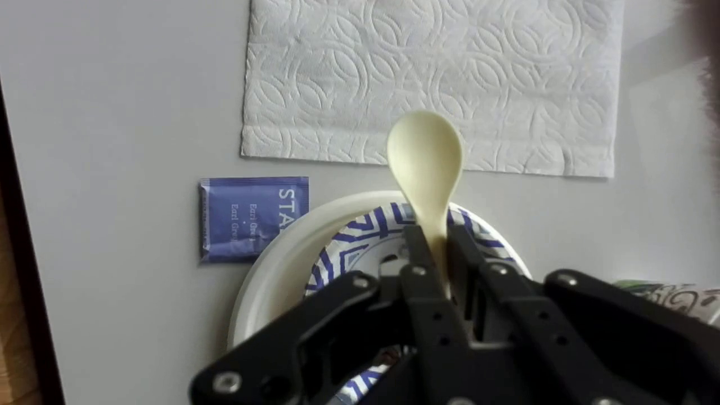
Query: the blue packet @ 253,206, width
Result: Approx. 67 mm.
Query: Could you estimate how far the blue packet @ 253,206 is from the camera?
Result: Approx. 295 mm.
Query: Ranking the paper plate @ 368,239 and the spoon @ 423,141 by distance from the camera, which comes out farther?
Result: The paper plate.
